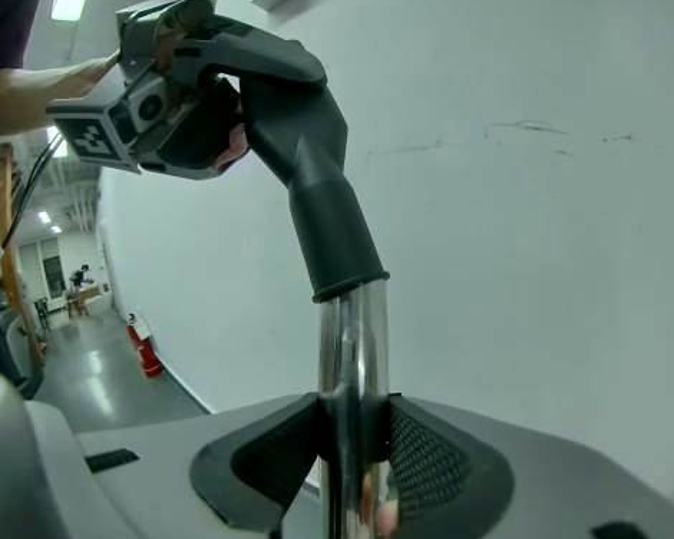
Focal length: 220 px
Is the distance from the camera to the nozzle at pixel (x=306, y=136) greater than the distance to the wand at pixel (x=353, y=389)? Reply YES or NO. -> YES
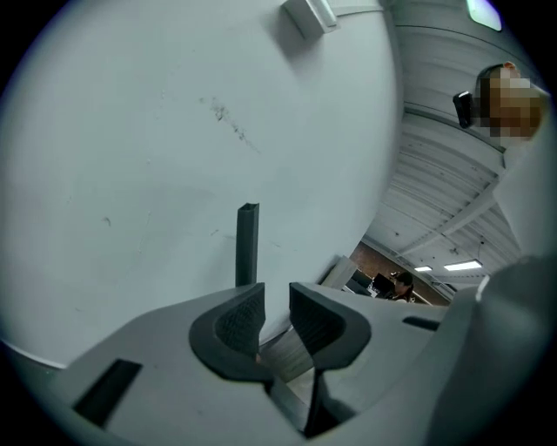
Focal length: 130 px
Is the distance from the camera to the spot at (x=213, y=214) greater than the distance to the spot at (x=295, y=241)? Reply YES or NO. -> NO
